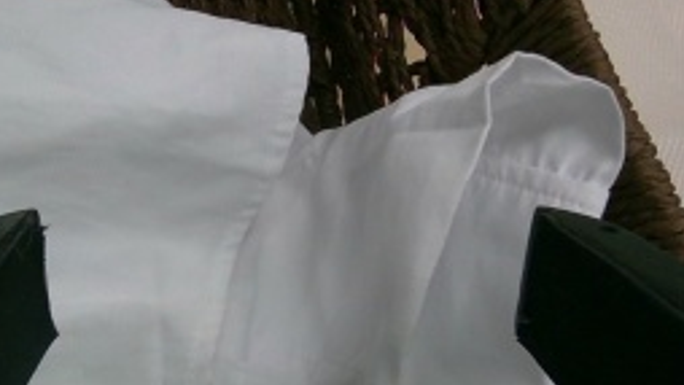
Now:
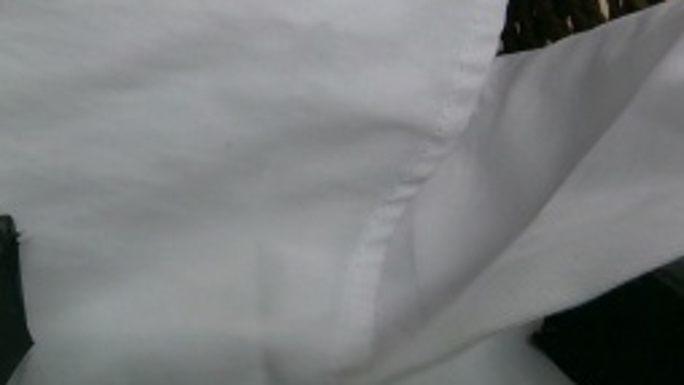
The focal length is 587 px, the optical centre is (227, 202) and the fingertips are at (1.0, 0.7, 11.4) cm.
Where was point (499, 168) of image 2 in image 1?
[315, 198]
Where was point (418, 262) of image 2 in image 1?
[260, 260]
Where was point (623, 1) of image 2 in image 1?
[395, 97]
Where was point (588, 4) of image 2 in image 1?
[376, 98]
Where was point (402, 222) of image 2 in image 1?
[251, 233]
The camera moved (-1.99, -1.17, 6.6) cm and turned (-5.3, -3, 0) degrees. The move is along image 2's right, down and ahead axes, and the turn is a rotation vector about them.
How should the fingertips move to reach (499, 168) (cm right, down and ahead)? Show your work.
In image 1: (315, 198)
Lens distortion: small
Without the rotation = (315, 198) rotated by (5.3, 3, 0) degrees = (347, 143)
Disparity in x = 347 − 499 = -152 px
Pixels from centre = 347 − 227 = 120 px
Depth = (focal length × move right − pixels from centre × move ahead) / disparity = (587 × (-1.99) − 120 × 6.6) / (-152) = (-1168.13 − 792) / (-152) = -1960.13 / (-152) = 12.9 cm
Right of the camera = (x − centre x) × depth / focal length = (499 − 227) × 12.9 / 587 = 6.0 cm
Down from the camera = (y − centre y) × depth / focal length = (168 − 202) × 12.9 / 587 = -0.7 cm
Offset = (right, down, depth) − fingertips = (6.0, -0.7, 12.9) − (1.0, 0.7, 11.4) = (5.0, -1.4, 1.5) cm
Between the fingers? no
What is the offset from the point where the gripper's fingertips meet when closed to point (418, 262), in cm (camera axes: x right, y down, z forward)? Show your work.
In image 1: (260, 260)
Lens distortion: small
Without the rotation = (260, 260) rotated by (5.3, 3, 0) degrees = (291, 206)
Disparity in x = 291 − 418 = -127 px
Pixels from centre = 291 − 227 = 64 px
Depth = (focal length × move right − pixels from centre × move ahead) / disparity = (587 × (-1.99) − 64 × 6.6) / (-127) = (-1168.13 − 422.4) / (-127) = -1590.53 / (-127) = 12.5 cm
Right of the camera = (x − centre x) × depth / focal length = (418 − 227) × 12.5 / 587 = 4.1 cm
Down from the camera = (y − centre y) × depth / focal length = (262 − 202) × 12.5 / 587 = 1.3 cm
Offset = (right, down, depth) − fingertips = (4.1, 1.3, 12.5) − (1.0, 0.7, 11.4) = (3.1, 0.6, 1.1) cm
Between the fingers? maybe
